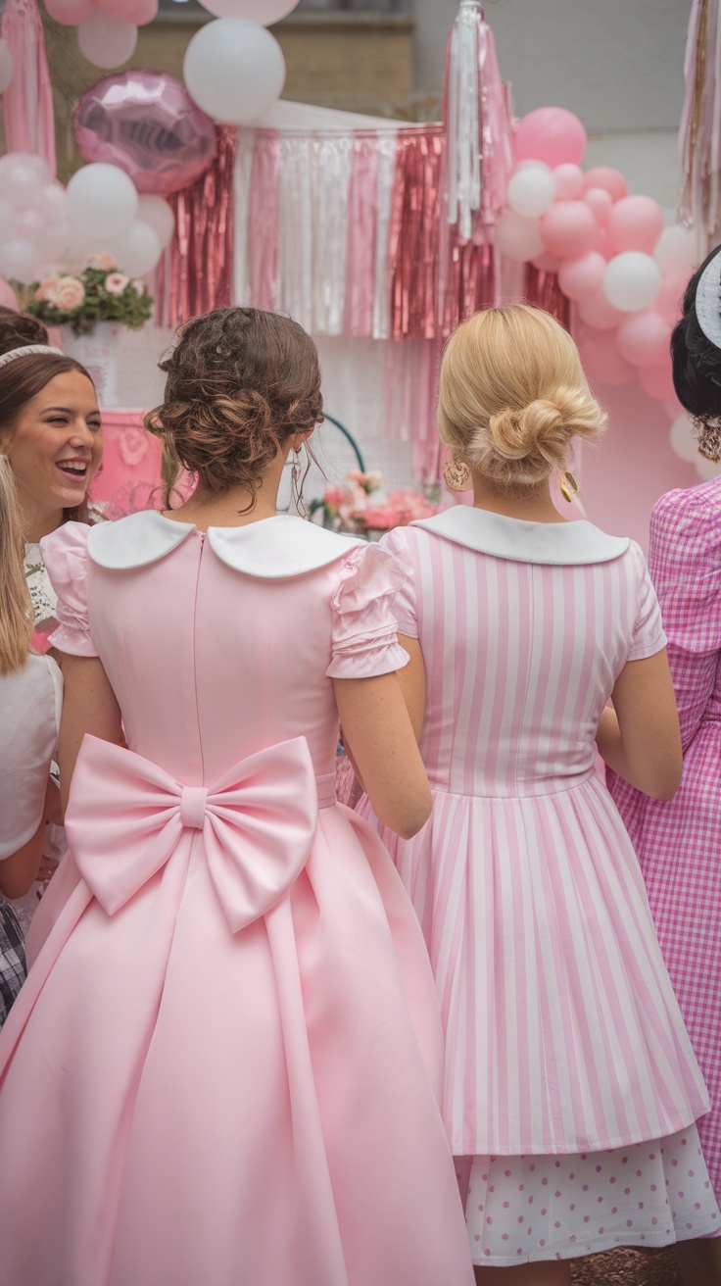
Q1. What's the range from the camera to the short sleeve at (366,617) (centimeters)? Don't use digits.
A1. two hundred thirty-five centimetres

Q2. Is the white balloon at (234,70) more distant from the camera than 200 centimetres? (Y/N)
A2. Y

Q3. does the pink balloon at (145,130) sit further than 300 centimetres away from the lens
(Y/N)
A3. Y

Q4. In this picture, how far from the camera is the large pink satin bow (centimeters)? Don't use digits.
A4. two hundred forty-one centimetres

Q5. closer one? the floral arrangement at (370,506) / the spot at pixel (362,355)
A5. the floral arrangement at (370,506)

